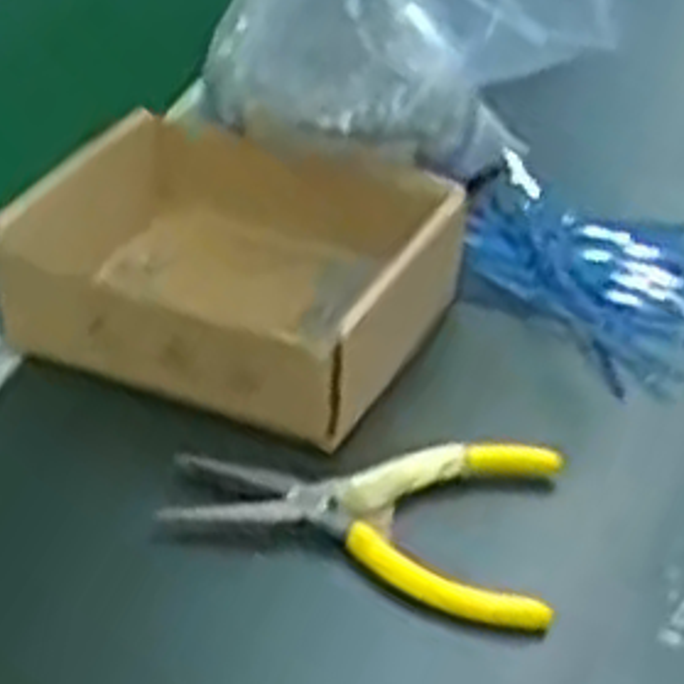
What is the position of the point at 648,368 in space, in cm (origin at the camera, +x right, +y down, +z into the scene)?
(13.6, 1.2, 66.9)

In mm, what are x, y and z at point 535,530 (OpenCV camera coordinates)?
(75, 73, 572)

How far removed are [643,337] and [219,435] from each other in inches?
8.06

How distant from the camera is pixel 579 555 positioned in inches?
22.24

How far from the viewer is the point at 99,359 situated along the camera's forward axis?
62.9 centimetres

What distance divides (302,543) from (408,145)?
20.1 centimetres

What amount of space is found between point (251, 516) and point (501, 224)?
0.246 meters

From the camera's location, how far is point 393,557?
54.7cm

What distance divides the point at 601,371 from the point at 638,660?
0.602 feet

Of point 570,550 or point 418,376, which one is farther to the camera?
point 418,376

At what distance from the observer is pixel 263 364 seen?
1.940 feet

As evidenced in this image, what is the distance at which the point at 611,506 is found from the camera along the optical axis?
587 mm

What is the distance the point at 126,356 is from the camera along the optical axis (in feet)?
2.035

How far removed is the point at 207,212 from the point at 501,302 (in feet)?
0.489

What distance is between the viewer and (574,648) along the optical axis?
52.4 cm

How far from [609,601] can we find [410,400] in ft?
0.652

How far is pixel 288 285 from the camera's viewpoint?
2.441 ft

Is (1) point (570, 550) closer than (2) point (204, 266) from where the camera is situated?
Yes

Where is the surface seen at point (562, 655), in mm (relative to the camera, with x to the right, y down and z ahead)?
(78, 111, 523)

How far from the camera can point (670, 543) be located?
56.5cm
